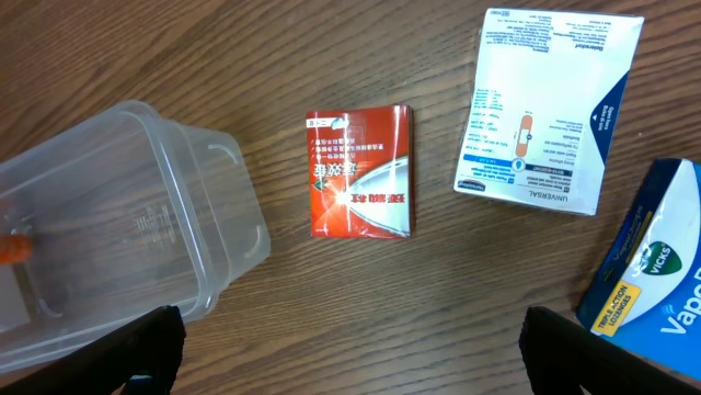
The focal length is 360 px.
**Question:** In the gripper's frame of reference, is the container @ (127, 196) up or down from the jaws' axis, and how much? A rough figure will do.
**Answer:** Shift 7 cm down.

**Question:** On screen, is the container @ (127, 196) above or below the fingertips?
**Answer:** The container @ (127, 196) appears above the fingertips in the photo.

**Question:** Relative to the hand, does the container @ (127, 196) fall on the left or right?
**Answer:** The container @ (127, 196)? left.

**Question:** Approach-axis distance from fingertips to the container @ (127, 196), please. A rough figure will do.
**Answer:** That'd be 23 cm.

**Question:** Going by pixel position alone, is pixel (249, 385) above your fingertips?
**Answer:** No.

